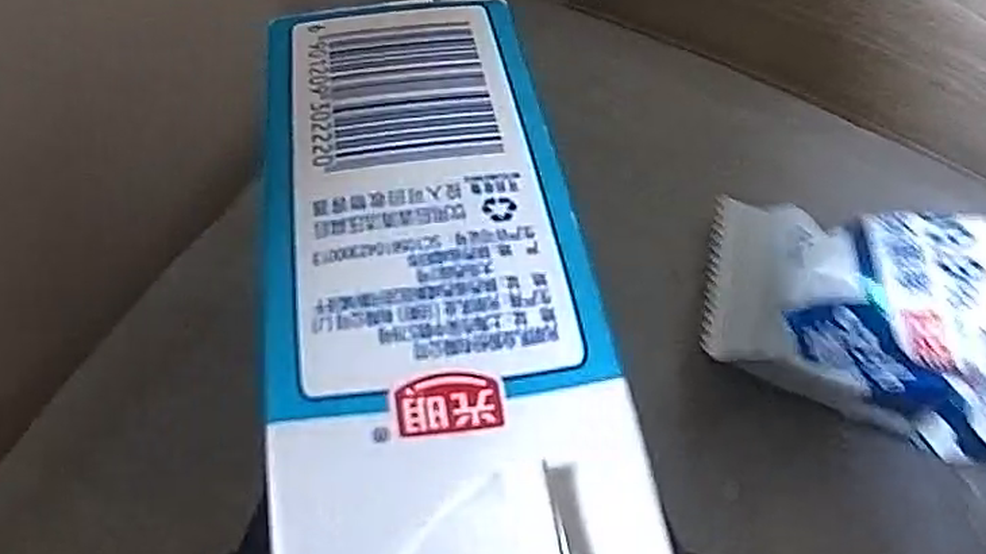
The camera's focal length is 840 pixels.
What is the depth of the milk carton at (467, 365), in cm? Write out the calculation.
Real size ~ 4.1 cm
Endpoints: (264, 383), (615, 353)
Size in the image = sqrt((615 - 264)**2 + (383 - 353)**2) = 352 px
Distance = focal length * real size / size in the image = 840 * 4.1 / 352 = 9.8 cm
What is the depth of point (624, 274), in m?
0.18
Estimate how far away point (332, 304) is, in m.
0.10
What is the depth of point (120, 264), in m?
0.17
